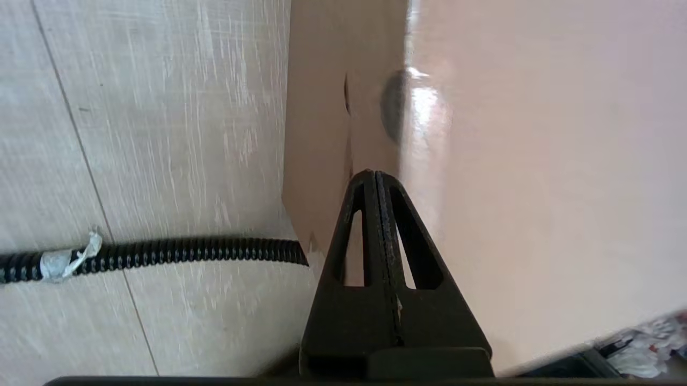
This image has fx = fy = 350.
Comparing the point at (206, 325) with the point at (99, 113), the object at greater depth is the point at (206, 325).
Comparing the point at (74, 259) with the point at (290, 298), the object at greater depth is the point at (290, 298).
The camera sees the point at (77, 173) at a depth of 245 millimeters.
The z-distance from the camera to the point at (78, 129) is 232 millimeters.
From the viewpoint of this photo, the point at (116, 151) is 245 millimeters away.
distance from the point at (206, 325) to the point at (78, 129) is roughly 235 millimeters
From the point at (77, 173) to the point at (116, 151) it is 31 millimeters.
